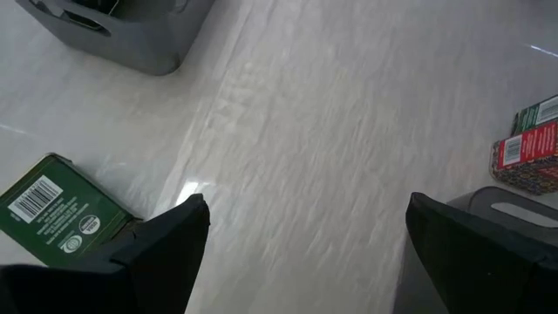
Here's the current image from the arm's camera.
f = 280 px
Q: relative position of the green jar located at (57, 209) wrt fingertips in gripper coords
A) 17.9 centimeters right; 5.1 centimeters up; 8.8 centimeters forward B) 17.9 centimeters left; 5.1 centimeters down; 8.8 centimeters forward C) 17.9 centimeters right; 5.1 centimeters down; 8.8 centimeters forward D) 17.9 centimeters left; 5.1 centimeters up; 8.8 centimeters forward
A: B
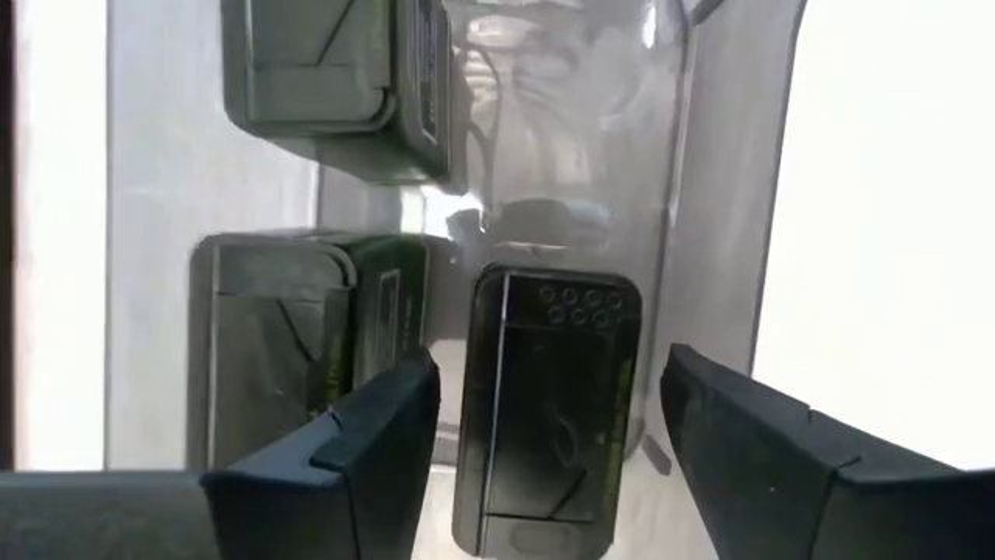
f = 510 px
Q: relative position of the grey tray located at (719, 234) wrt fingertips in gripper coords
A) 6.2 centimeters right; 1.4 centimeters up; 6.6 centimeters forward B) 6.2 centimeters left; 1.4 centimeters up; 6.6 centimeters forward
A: A
